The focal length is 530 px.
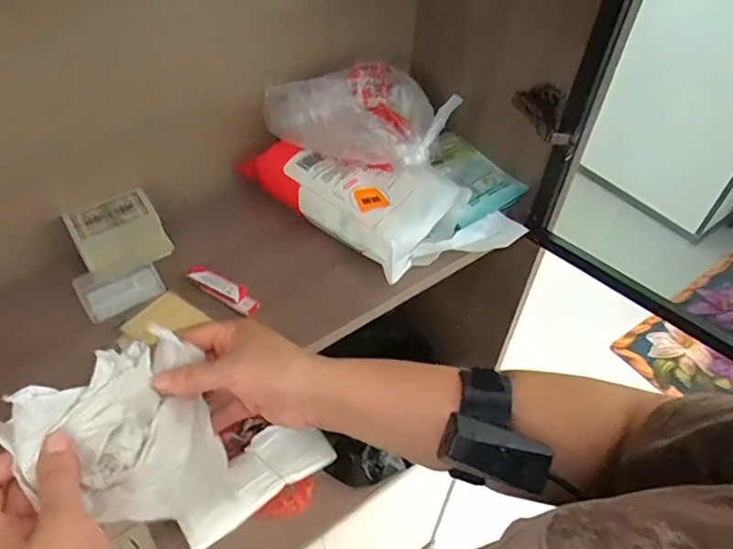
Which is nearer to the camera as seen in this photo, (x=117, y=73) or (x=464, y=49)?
(x=117, y=73)

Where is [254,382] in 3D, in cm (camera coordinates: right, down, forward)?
(-8.1, 7.9, 38.4)

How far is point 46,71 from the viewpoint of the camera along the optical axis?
1.874 feet

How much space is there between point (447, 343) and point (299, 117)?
21.02 inches

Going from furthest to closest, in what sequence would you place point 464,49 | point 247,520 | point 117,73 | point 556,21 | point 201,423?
point 247,520, point 464,49, point 117,73, point 556,21, point 201,423

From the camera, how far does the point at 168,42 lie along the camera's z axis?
582mm

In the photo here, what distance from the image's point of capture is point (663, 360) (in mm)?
2274

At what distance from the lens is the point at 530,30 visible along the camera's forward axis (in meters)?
0.57

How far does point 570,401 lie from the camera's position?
0.38 meters

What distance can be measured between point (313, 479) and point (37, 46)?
75.2 cm

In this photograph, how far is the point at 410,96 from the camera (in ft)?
2.00

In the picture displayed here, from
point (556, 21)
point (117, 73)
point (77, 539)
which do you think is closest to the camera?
point (77, 539)

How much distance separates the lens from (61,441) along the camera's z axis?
1.125ft

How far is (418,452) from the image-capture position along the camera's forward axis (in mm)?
381

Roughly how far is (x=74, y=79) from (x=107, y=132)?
62mm

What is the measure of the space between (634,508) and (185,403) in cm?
30.6

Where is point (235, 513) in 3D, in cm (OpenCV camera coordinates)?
(-21.3, 39.2, 86.6)

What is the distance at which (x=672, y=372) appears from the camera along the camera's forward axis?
7.440ft

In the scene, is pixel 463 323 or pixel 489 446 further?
pixel 463 323

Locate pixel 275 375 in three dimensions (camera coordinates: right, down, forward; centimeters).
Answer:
(-6.5, 7.2, 37.7)

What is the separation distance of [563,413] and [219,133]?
19.20 inches

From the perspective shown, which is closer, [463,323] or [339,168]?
[339,168]

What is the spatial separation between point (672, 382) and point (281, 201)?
223.3 cm
